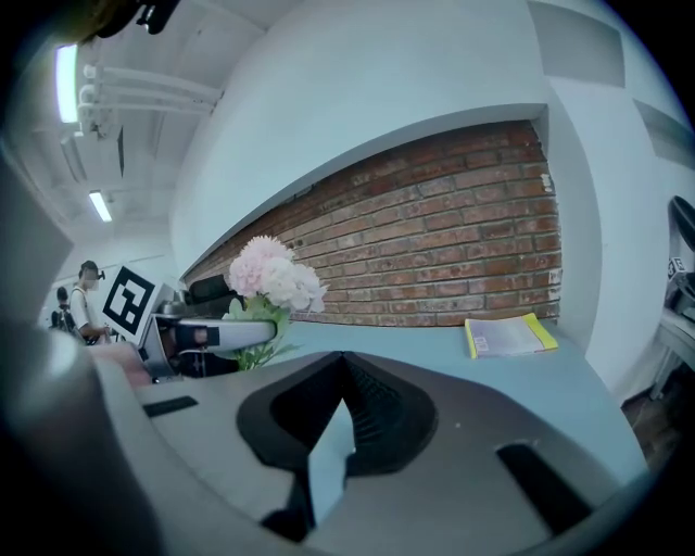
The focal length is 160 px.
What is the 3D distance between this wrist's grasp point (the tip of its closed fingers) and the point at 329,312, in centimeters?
72.3

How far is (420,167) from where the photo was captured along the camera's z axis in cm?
47.6

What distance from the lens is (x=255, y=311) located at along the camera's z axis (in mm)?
173

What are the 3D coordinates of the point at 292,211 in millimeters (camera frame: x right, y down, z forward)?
(-277, -320, 795)

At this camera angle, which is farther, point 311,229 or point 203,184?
point 203,184

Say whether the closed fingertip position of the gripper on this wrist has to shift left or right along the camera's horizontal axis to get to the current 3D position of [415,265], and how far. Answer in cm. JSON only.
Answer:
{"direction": "right", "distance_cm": 25.6}

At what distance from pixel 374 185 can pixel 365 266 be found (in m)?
0.320

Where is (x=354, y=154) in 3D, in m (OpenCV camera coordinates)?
(0.028, -0.399, 0.482)

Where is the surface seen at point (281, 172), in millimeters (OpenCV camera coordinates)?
(-274, -430, 607)

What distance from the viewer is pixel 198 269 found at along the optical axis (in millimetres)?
2021

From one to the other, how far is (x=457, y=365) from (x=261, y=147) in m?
1.165

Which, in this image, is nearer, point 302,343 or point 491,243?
point 491,243

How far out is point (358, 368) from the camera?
90mm

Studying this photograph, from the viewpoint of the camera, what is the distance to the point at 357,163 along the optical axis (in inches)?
22.75

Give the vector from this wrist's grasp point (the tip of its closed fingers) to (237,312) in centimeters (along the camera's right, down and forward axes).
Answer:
(-12.2, -0.7, 6.4)

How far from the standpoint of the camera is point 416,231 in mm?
536

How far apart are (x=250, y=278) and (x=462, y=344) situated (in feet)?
1.868

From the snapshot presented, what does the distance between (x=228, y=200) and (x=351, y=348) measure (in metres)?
1.124

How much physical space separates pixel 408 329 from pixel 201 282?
4.835ft

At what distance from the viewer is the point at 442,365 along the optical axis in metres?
0.369

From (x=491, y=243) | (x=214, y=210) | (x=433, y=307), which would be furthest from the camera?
(x=214, y=210)

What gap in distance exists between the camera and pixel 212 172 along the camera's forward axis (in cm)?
98.2

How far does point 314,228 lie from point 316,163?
0.981ft

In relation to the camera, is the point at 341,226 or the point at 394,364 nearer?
the point at 394,364

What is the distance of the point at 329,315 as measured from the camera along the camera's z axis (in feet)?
2.674

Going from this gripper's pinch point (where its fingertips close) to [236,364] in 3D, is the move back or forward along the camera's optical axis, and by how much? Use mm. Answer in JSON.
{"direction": "forward", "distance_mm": 60}

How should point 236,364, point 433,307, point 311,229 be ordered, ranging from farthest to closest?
point 311,229
point 433,307
point 236,364
